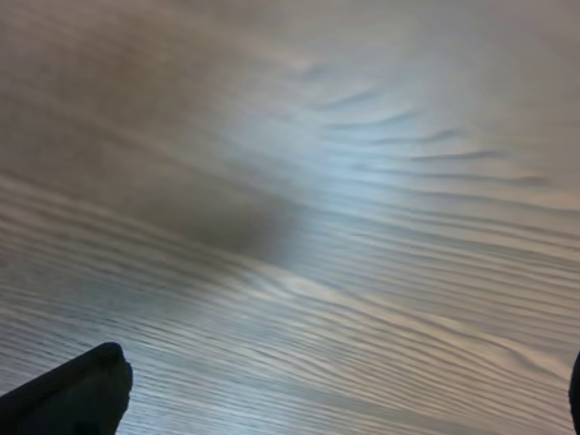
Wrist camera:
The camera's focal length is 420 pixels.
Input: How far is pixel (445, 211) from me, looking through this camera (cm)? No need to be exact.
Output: 27 cm from the camera.
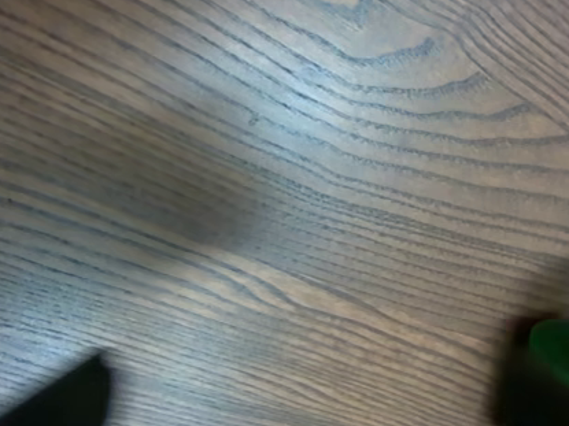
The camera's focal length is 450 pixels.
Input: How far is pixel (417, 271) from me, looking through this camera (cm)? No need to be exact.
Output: 23 cm from the camera.
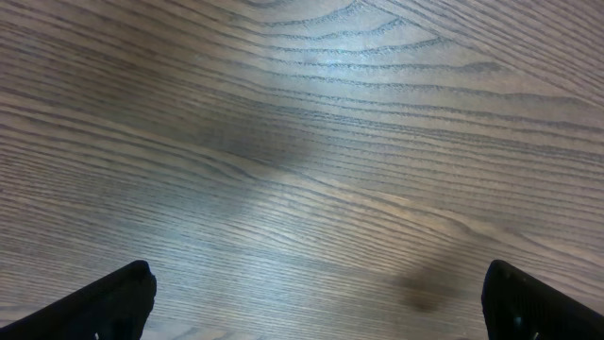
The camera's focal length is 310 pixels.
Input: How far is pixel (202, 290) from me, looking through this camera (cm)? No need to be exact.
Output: 25 cm from the camera.
